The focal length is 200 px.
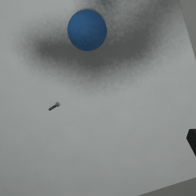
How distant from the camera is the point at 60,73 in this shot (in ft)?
1.360

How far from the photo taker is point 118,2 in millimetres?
339

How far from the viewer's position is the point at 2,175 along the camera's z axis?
0.610 meters

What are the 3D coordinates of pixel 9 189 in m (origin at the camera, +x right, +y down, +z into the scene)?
(-0.292, 0.301, 0.654)

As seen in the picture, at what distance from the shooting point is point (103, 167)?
1.965ft

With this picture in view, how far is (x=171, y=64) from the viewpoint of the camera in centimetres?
40.6

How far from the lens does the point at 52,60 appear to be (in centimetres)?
39.8

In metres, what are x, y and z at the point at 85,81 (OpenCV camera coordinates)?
(-0.026, -0.036, 0.427)

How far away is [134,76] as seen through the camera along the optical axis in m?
0.421

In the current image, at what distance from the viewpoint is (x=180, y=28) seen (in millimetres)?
364

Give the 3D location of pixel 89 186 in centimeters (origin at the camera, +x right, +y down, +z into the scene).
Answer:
(-3.0, 29.6, 65.5)

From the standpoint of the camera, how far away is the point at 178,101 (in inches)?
18.14
